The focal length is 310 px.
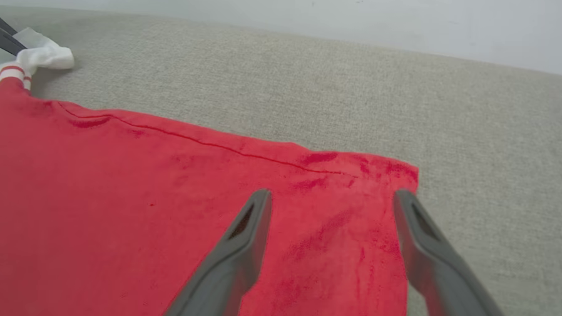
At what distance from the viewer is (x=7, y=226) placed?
175mm

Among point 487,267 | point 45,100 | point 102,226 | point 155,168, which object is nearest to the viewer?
point 487,267

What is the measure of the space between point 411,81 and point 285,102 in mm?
113

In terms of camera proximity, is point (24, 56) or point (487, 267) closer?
point (487, 267)

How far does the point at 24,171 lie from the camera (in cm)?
20.2

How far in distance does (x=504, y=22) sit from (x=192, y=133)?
1.444 feet

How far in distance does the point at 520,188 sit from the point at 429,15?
0.34m

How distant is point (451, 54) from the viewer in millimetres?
441

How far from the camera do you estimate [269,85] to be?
253 millimetres

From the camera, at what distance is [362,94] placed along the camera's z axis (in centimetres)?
24.1

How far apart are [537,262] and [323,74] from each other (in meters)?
0.20

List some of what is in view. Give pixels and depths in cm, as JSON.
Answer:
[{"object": "hem", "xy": [388, 260], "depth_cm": 14.4}]

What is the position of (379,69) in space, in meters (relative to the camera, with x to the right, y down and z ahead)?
(0.089, -0.081, 0.273)

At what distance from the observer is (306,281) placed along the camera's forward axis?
5.56 inches

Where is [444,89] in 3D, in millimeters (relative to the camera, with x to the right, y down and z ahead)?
(137, -59, 246)

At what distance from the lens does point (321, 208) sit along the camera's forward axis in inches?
6.57

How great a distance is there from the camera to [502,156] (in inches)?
7.43

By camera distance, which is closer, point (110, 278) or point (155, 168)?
point (110, 278)
